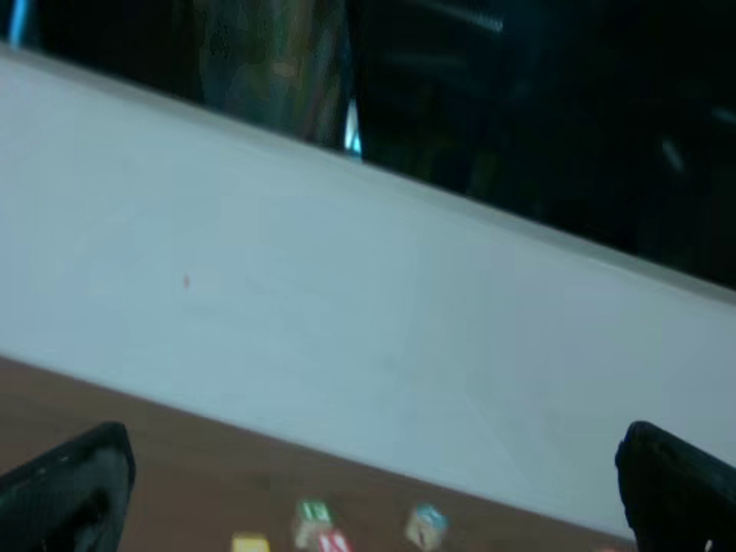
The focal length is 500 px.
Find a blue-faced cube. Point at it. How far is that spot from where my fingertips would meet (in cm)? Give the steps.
Where the fingertips would meet: at (366, 453), depth ≈ 9.5 cm
Blue-faced cube: at (312, 522), depth ≈ 48.0 cm
Forward = object depth - fingertip depth = 48.0 - 9.5 = 38.5 cm
Right of the fingertips ≈ -5.7 cm
Down from the fingertips ≈ 20.4 cm
Total distance = sqrt(forward^2 + right^2 + down^2) = sqrt(38.5^2 + (-5.7)^2 + 20.4^2) = 43.9 cm
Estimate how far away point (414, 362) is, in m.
0.65
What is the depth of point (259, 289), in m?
0.62
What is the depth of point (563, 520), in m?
0.69
